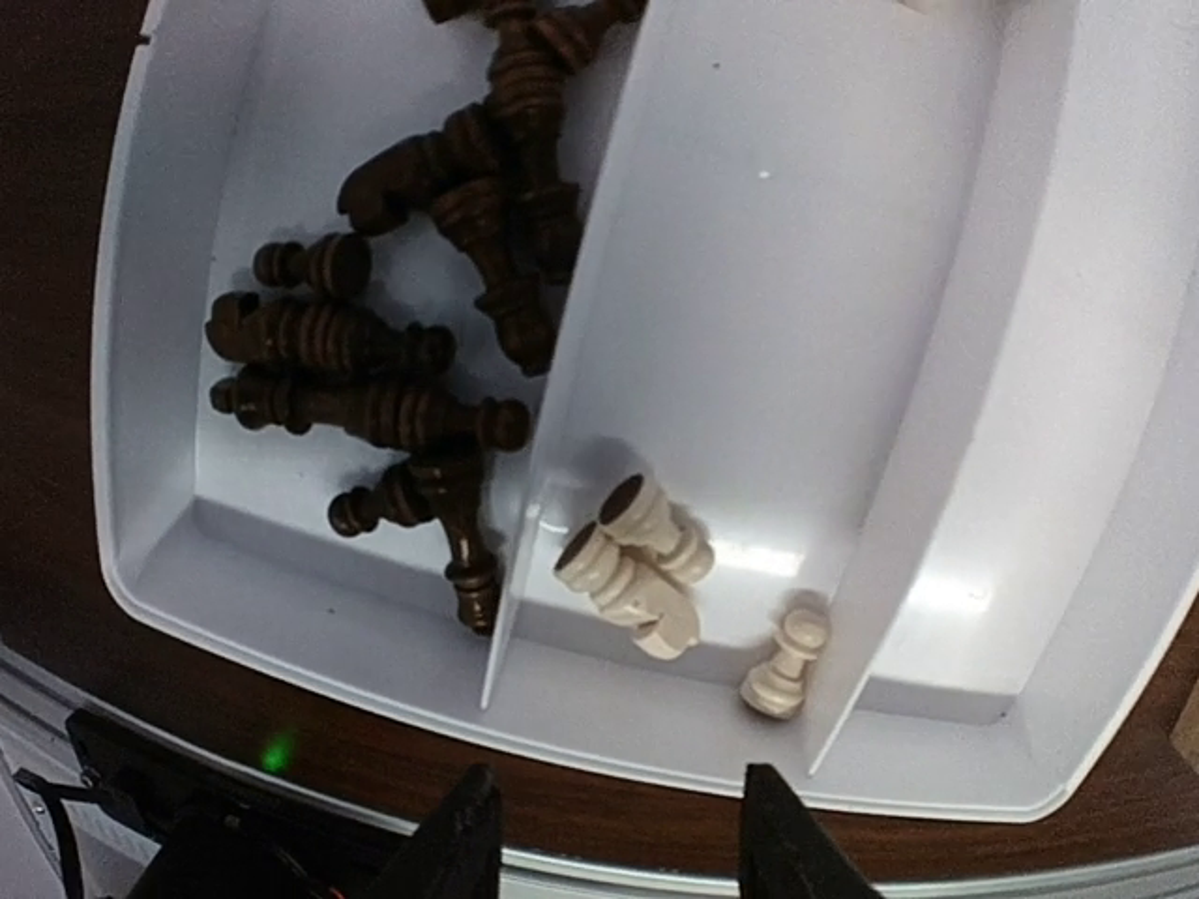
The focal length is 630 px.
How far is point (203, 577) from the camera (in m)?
0.144
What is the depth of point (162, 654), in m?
0.182
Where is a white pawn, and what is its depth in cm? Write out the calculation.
Location: (634, 514)
Endpoints: (614, 490), (701, 578)
Span in pixels = sqrt((701 - 614)**2 + (578 - 490)**2) = 124 px
Real span ~ 3.0 cm
Distance = focal length * real span / span in pixels = 630 * 3.0 / 124 = 15.2 cm
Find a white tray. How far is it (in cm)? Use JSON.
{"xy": [885, 308], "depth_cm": 13.2}
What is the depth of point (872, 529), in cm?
14.4
